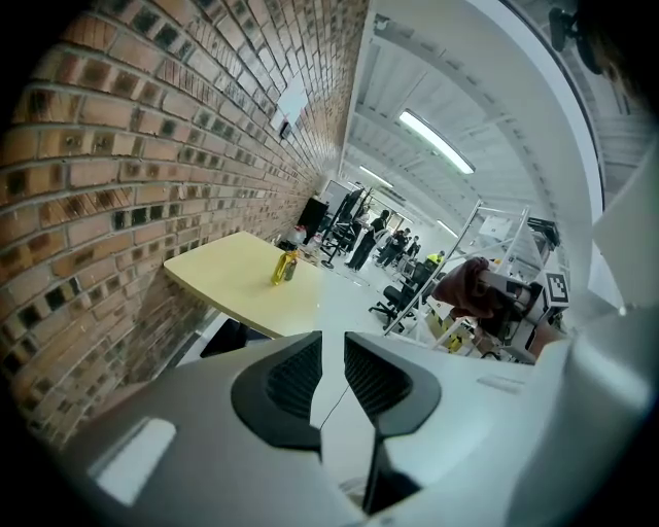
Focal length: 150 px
**depth of point (308, 208)
Use centimeters.**
~292 cm

**How far back from the lens is the pale square table @ (221, 278), in centimeters?**
~51 cm

**From the camera's point of view, which is nearer: the yellow bottle @ (282, 269) or the brown cloth @ (469, 289)?**
the brown cloth

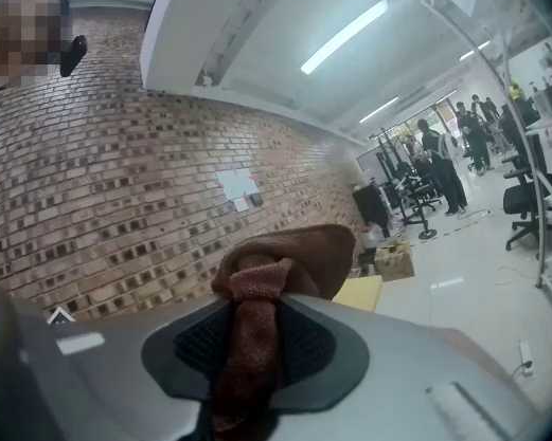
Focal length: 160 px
**depth of the brown cloth @ (263, 297)
Use centimeters.**
~9 cm

**How far back from the lens is point (353, 212), in centimeters?**
~245 cm

**From the camera's point of view, which is nearer: point (385, 232) or point (232, 165)?**
point (232, 165)

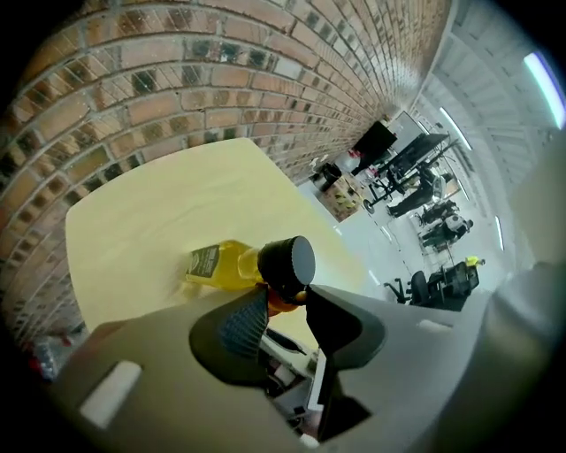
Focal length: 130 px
**depth of point (365, 292)
Use centimeters.**
~127 cm

**How far back from the lens is the orange cap @ (279, 304), in centimeters?**
~10 cm

**From the camera's point of view, which is nearer: point (270, 138) or point (300, 221)?**
point (300, 221)

